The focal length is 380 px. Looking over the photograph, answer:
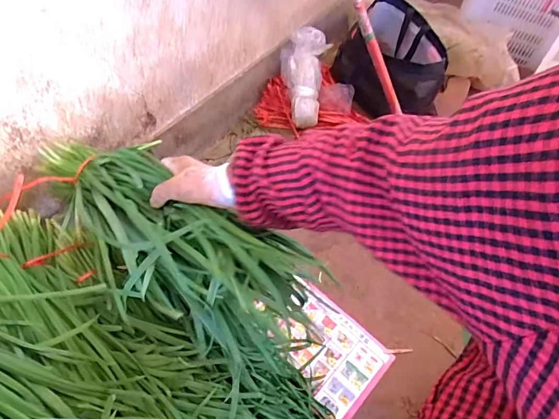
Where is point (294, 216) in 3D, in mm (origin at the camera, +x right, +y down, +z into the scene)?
(18, 8, 447)

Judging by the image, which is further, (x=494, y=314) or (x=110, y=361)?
(x=110, y=361)

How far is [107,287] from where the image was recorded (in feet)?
1.544

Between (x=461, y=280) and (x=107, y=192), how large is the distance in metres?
0.445

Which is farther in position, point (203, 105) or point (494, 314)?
point (203, 105)

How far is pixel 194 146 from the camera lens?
1.073 metres

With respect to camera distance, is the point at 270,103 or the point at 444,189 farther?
the point at 270,103

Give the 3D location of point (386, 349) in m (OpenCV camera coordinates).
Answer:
(0.216, 0.282, 0.775)

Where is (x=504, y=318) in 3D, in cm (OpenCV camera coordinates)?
(15.1, 7.3, 25.8)

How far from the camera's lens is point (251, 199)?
0.451 metres

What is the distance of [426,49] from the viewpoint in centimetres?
109.5

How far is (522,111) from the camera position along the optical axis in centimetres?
22.2

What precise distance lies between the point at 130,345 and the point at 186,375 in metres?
0.083

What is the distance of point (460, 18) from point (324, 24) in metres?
0.470

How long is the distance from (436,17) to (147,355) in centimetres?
142.3

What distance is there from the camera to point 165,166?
1.765 ft

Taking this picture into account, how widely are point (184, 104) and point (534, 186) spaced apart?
0.875 m

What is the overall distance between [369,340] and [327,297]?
0.120 m

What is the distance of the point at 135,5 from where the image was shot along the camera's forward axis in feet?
2.299

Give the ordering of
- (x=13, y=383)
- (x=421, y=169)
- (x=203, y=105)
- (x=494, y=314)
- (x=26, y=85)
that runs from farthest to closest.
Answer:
(x=203, y=105)
(x=26, y=85)
(x=13, y=383)
(x=421, y=169)
(x=494, y=314)

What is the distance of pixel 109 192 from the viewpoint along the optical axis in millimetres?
521

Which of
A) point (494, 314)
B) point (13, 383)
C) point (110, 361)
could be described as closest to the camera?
point (494, 314)

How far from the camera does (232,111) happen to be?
116.7cm
